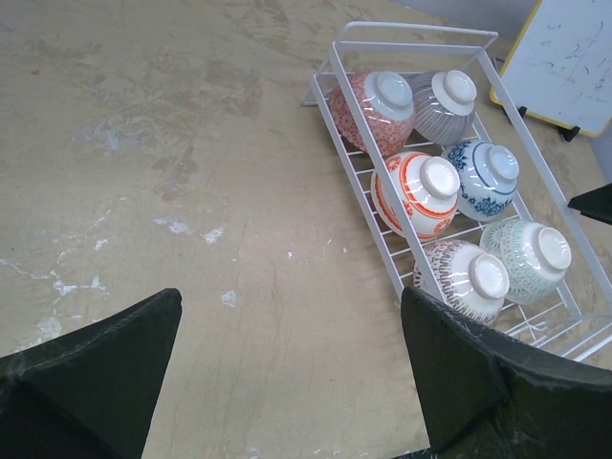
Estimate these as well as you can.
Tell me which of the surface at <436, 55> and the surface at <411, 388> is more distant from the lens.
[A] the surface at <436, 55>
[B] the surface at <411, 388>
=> [A] the surface at <436, 55>
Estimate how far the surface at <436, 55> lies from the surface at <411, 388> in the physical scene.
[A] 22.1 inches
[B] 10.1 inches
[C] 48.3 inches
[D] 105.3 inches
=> [A] 22.1 inches
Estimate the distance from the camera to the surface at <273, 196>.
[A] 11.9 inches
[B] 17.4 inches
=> [B] 17.4 inches
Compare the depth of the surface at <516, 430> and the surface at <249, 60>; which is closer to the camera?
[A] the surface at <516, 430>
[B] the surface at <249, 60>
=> [A] the surface at <516, 430>
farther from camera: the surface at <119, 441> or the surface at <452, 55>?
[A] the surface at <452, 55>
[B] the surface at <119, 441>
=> [A] the surface at <452, 55>
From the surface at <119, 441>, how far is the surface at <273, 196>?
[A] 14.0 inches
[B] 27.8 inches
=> [A] 14.0 inches
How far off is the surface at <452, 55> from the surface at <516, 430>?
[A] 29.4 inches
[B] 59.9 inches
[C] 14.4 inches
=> [A] 29.4 inches
